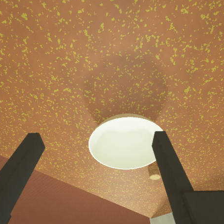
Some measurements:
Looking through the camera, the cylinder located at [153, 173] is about 14.6 in away.
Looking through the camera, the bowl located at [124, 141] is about 12.8 in away.
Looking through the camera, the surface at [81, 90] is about 9.9 in away.
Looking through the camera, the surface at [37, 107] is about 10.9 in away.
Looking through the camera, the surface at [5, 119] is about 11.7 in away.
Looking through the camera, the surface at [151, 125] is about 10.6 in away.
